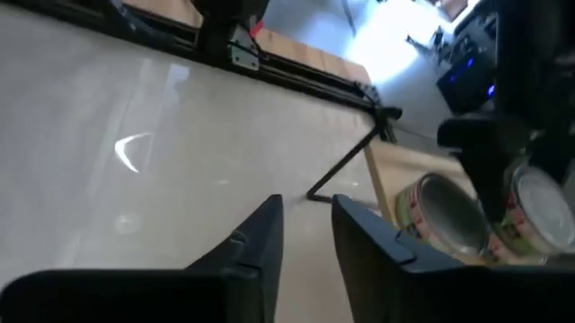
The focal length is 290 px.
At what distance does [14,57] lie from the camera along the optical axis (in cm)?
37.7

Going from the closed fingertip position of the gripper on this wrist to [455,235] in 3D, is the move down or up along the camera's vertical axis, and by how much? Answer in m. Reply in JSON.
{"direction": "down", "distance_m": 0.050}

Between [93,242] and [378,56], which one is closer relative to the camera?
[93,242]

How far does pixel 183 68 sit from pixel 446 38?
411.2 cm

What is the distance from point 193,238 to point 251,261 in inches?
12.20

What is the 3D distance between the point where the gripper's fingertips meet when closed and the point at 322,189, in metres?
0.369

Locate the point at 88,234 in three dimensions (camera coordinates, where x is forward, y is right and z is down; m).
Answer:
(0.300, -0.204, 0.077)

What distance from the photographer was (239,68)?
548mm

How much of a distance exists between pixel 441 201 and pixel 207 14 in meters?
0.415

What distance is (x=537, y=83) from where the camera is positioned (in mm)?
253

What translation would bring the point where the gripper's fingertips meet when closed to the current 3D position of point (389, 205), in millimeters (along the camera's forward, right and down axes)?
(186, 95, 27)

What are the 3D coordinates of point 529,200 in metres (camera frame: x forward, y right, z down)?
(0.272, 0.231, 0.038)

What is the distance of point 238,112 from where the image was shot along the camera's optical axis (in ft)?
1.627

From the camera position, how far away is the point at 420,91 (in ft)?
9.644

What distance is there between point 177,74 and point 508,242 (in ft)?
1.630

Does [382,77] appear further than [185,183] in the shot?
Yes

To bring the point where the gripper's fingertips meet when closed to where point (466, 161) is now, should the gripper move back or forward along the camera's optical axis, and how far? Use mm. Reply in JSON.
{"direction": "forward", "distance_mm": 165}

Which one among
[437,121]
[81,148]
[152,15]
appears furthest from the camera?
[437,121]

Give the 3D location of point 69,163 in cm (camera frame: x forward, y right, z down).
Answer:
(33.2, -24.7, 0.4)

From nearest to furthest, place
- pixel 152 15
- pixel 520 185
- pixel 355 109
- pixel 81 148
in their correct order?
pixel 520 185 < pixel 81 148 < pixel 152 15 < pixel 355 109

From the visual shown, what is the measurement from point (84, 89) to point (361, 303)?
1.488ft

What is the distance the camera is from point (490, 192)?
0.891 ft

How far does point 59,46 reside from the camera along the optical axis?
1.370 feet

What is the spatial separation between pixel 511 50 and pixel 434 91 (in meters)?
3.222

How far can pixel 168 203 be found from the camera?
13.99 inches

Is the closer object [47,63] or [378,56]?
[47,63]

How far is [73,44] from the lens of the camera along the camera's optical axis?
430 millimetres
